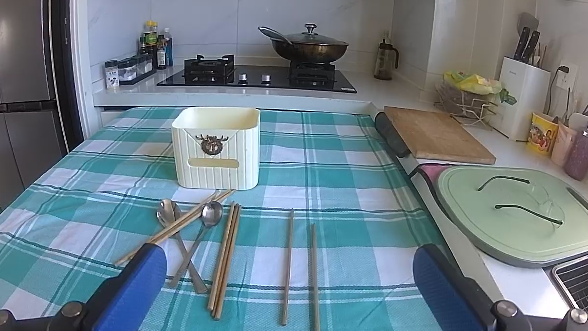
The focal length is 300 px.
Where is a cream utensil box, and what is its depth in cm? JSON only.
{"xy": [213, 141], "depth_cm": 51.2}
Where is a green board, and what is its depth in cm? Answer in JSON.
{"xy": [524, 222], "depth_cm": 35.7}
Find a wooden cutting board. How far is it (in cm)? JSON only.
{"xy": [432, 134], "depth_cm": 66.4}
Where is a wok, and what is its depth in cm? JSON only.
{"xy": [308, 46], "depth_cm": 105.3}
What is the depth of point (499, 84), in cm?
75.7
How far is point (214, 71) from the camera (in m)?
1.166
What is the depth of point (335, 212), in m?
0.516
